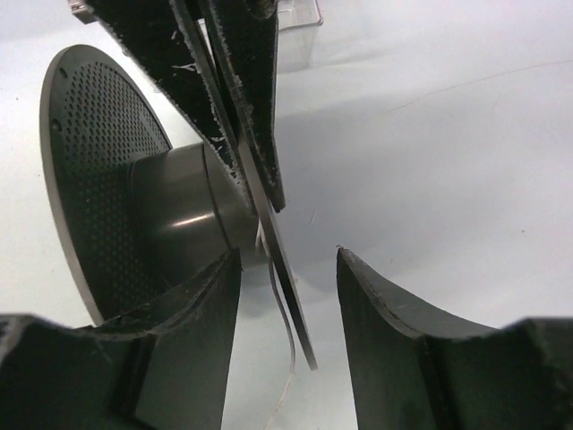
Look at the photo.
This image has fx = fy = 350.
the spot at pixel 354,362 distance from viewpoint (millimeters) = 115
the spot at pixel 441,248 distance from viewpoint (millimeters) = 320
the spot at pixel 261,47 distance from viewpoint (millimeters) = 97
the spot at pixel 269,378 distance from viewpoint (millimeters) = 290
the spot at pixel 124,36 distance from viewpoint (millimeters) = 87
